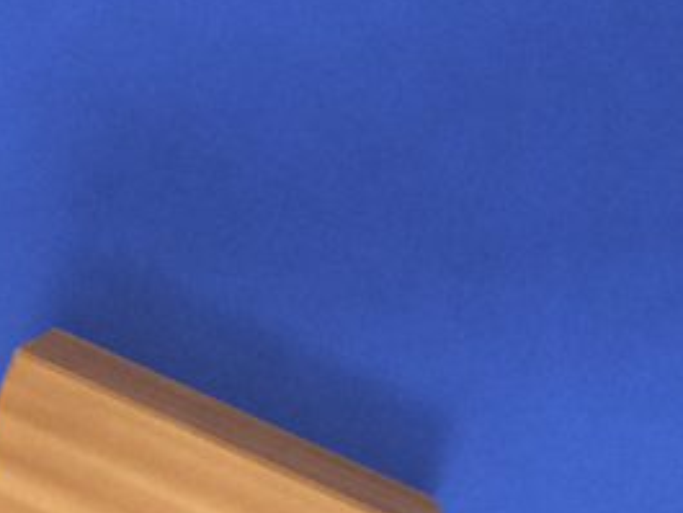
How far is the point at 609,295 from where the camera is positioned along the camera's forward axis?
0.670ft

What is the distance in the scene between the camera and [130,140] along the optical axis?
7.93 inches

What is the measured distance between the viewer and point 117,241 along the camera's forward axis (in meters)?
0.203

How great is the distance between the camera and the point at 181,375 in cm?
20.5

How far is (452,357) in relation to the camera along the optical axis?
20.5 cm

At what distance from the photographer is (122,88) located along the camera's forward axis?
0.201 m

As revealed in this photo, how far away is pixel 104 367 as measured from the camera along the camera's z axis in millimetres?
191
